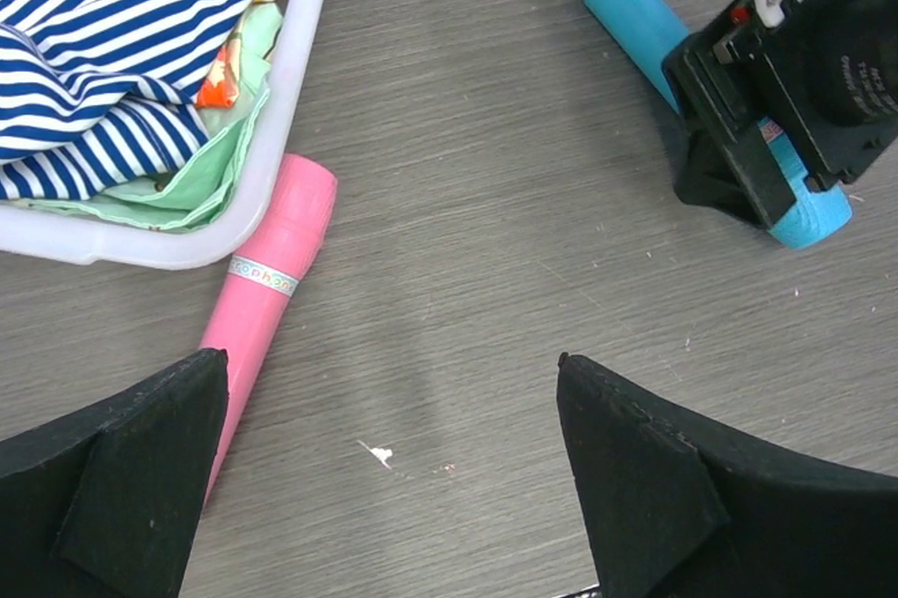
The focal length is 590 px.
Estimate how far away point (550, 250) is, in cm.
34.4
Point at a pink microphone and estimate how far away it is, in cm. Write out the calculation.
Pixel: (266, 281)
Opposite edges: (215, 309), (273, 335)
Span in pixels = sqrt((273 - 215)^2 + (335 - 309)^2) = 64 px
Physical span ≈ 3.2 cm
Depth = focal length * physical span / span in pixels = 590 * 3.2 / 64 = 29.5 cm
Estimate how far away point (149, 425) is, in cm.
10.2
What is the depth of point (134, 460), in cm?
9.7
